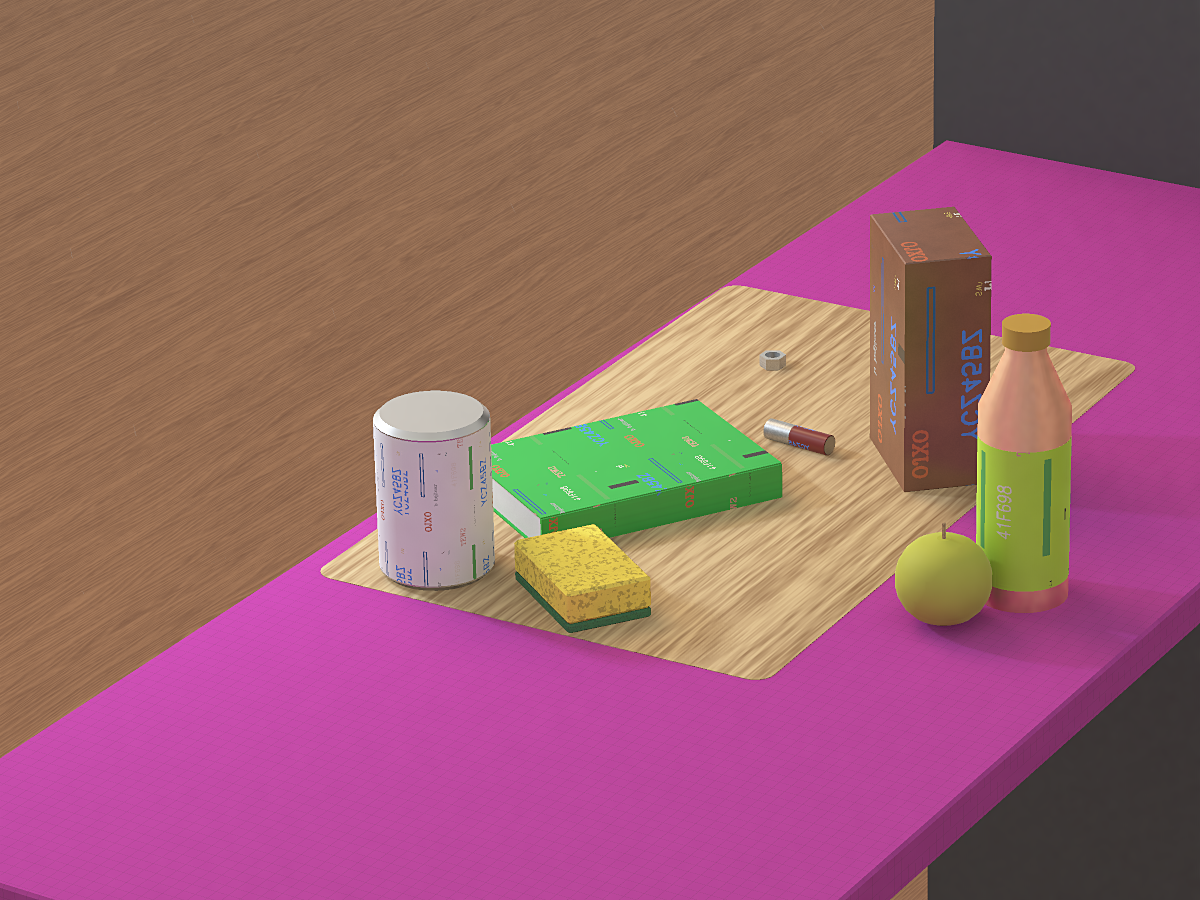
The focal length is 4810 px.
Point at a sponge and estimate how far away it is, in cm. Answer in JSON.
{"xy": [582, 578], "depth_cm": 300.1}
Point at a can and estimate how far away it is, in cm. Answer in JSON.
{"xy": [434, 490], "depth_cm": 302.0}
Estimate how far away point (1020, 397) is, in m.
2.955
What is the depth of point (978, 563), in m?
2.970
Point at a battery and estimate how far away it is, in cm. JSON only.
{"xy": [799, 437], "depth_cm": 323.4}
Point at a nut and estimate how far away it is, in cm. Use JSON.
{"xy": [772, 360], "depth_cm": 336.1}
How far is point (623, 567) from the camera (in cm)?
301.4
